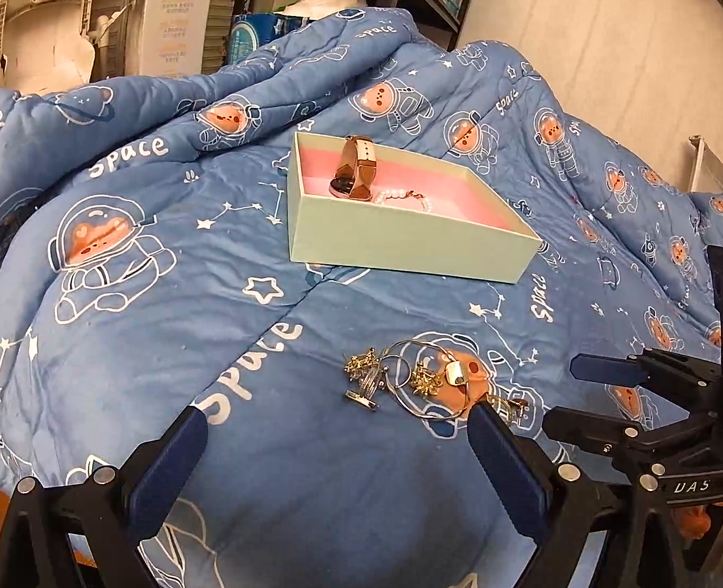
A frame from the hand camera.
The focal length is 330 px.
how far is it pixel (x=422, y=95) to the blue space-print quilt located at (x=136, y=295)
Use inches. Looks like 16.2 in.
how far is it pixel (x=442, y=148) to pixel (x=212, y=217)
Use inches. Looks like 13.6 in.
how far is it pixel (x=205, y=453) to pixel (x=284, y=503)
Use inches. Looks like 1.4 in.
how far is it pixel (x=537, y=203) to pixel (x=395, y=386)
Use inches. Looks like 18.0 in.
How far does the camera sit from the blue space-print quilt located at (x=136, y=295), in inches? 5.6 in.
